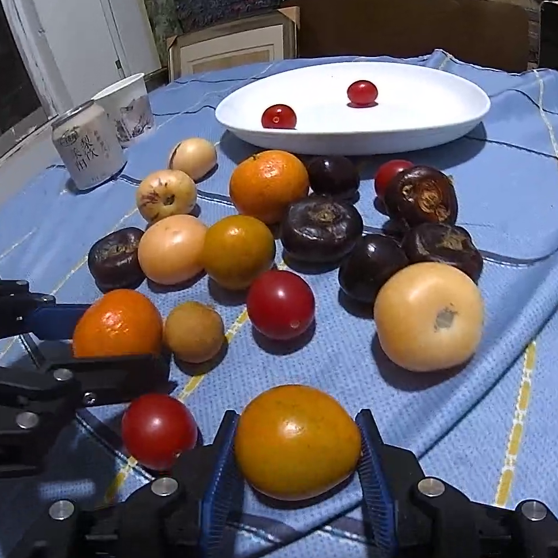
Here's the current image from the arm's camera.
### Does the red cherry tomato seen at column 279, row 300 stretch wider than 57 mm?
no

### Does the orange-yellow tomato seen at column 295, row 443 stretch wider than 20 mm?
yes

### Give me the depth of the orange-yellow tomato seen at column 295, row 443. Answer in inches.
3.7 in

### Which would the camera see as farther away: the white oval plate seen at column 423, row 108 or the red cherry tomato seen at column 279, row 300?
the white oval plate

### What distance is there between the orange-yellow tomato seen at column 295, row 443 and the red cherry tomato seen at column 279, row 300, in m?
0.064 m

